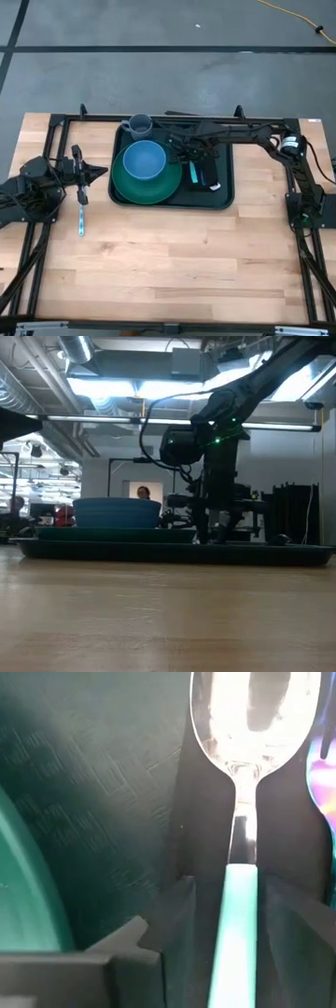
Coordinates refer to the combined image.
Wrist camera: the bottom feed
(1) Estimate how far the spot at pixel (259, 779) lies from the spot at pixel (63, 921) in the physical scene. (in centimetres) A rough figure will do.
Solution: 7cm
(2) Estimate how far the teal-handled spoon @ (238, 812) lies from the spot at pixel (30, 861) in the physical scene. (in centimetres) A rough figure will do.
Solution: 6cm
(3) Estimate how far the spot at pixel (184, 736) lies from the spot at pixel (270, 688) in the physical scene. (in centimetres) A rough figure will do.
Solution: 3cm
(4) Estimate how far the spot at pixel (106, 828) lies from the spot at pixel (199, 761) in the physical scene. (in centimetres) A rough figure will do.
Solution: 4cm
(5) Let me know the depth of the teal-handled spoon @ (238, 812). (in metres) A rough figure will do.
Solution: 0.10m
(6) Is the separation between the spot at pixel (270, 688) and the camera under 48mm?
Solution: No
